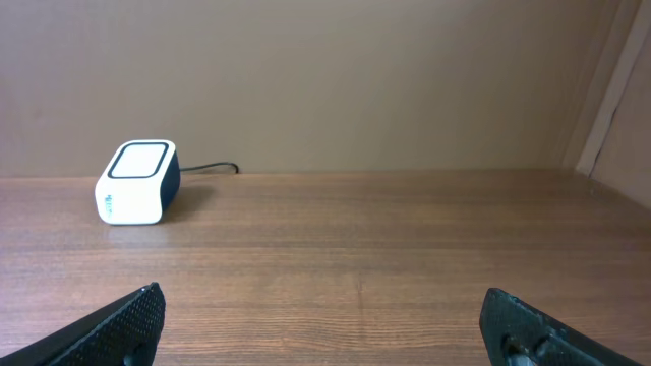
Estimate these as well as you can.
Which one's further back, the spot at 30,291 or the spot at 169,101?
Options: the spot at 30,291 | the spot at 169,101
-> the spot at 169,101
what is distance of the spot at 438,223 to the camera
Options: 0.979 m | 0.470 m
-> 0.470 m
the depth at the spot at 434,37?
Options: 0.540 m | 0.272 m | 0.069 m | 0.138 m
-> 0.540 m
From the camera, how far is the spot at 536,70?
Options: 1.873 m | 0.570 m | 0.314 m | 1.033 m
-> 0.570 m
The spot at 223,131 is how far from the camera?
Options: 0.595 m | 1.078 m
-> 0.595 m
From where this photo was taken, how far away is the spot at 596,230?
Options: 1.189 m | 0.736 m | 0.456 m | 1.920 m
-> 0.456 m
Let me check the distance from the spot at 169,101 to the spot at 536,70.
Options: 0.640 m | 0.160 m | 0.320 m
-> 0.640 m
